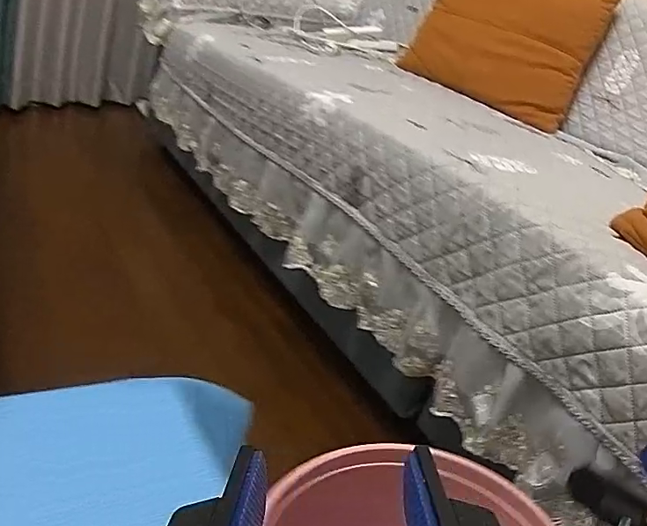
Which of these two is further from the camera: point (364,386), point (216,185)? Point (216,185).
Is the camera more than 1000 mm away from point (127,114)? Yes.
What's the z-distance of point (131,245) from the camera? Roughly is fine. 1118 mm.
If I'm looking through this camera, how far away is point (241,105)? Roughly is fine. 1057 mm.
Report the depth value at point (53,71). Roughly is fine. 1801 mm.
Roughly how far is point (53,71) from point (127,114) in the actual scene? Roughly is fine. 352 mm.
